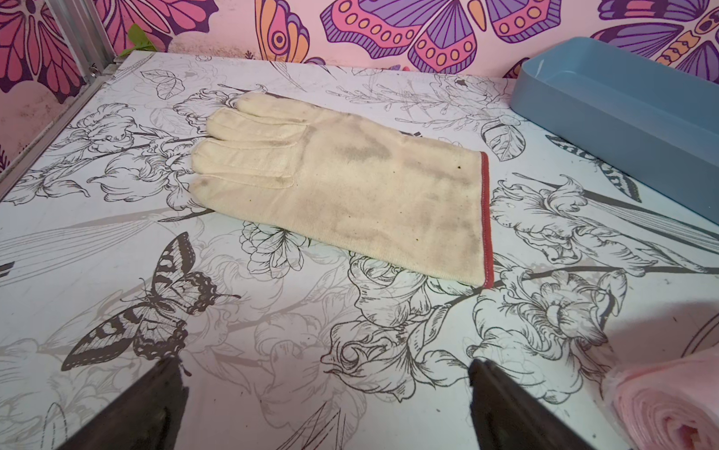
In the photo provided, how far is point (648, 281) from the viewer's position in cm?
23.7

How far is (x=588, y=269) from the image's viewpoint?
9.31 inches

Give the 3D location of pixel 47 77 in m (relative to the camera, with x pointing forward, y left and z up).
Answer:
(0.296, 0.355, 0.157)

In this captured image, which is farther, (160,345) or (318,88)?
(318,88)

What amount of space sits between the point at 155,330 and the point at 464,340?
7.05 inches

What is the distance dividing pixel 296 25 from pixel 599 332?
0.408m

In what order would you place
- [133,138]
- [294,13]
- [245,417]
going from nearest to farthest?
[245,417]
[133,138]
[294,13]

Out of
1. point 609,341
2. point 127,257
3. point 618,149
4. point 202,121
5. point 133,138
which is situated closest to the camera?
point 127,257

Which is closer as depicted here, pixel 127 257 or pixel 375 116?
pixel 127 257

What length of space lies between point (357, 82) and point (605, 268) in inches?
11.22

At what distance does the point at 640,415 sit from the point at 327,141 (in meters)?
0.242

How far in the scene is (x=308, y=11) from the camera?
35.3cm

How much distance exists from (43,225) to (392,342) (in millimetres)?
244

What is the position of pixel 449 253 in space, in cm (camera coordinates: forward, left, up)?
(21.2, -6.0, -1.8)

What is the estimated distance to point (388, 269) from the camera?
20.9 cm

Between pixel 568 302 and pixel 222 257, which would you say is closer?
pixel 222 257

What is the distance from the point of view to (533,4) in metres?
0.375

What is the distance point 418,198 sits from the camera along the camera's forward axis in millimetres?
240

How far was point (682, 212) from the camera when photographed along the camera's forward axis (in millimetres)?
291

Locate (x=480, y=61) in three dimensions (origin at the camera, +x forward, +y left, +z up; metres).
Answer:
(0.414, -0.162, 0.210)

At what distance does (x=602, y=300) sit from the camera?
222 mm

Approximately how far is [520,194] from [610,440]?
0.541ft

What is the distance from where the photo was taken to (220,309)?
0.174 m
